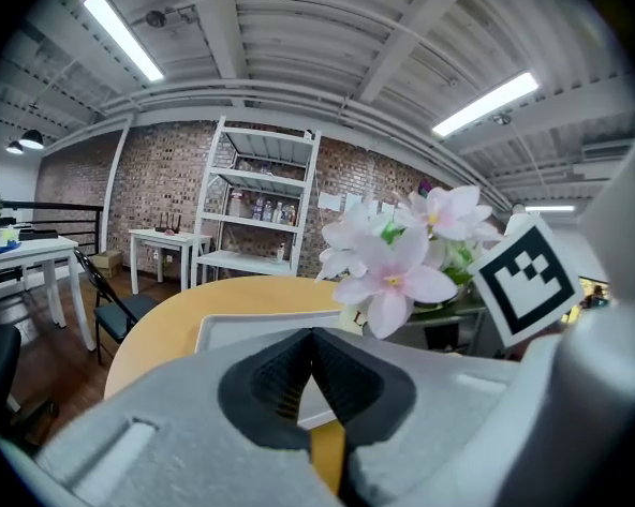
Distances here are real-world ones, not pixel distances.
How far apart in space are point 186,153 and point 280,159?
1414mm

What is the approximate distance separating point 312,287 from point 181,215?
2.248m

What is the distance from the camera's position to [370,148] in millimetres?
2186

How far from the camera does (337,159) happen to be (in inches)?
83.20

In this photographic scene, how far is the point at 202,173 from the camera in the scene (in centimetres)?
180.0

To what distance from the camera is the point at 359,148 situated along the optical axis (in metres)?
2.152

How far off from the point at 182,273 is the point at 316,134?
197.5cm

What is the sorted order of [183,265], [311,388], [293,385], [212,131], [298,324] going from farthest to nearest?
[212,131] → [183,265] → [298,324] → [311,388] → [293,385]

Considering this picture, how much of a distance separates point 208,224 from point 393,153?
9.800ft

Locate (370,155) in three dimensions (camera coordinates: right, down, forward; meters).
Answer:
(0.820, -1.493, 2.199)

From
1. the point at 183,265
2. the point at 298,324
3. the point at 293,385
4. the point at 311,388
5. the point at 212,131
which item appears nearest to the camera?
the point at 293,385

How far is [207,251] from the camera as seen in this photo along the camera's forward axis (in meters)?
1.907

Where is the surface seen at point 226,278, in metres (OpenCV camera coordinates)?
(-1.230, 0.340, 2.014)

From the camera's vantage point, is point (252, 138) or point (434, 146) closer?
point (252, 138)

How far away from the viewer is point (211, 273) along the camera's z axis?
196.0 centimetres

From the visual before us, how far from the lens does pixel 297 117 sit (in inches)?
76.40

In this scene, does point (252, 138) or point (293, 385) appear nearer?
point (293, 385)

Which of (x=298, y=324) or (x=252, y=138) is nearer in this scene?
(x=298, y=324)

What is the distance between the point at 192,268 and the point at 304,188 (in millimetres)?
1354

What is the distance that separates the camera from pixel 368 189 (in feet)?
7.421

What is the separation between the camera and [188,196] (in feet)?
5.912

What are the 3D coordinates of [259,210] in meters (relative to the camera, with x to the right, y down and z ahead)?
(-0.569, -0.420, 1.495)

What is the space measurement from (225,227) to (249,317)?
2001mm
